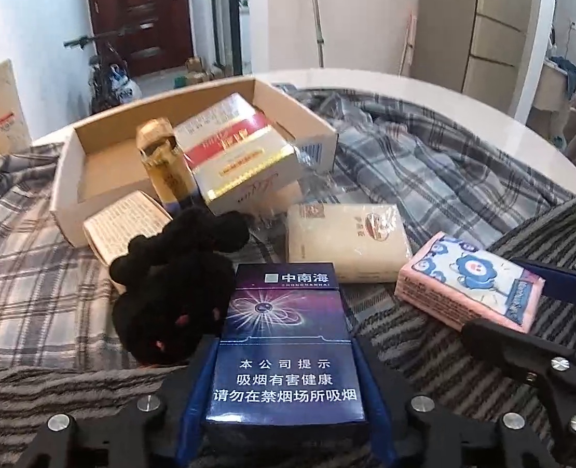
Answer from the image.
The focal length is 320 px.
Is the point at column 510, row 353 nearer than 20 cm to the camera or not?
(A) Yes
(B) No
A
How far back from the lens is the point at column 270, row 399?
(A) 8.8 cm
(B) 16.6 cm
A
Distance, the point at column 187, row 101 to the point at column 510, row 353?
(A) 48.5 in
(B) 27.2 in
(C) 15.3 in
C
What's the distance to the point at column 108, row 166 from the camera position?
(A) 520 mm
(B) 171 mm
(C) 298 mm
C
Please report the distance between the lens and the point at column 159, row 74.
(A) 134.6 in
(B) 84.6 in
A
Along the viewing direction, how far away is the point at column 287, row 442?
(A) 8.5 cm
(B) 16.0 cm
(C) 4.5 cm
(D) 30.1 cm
A
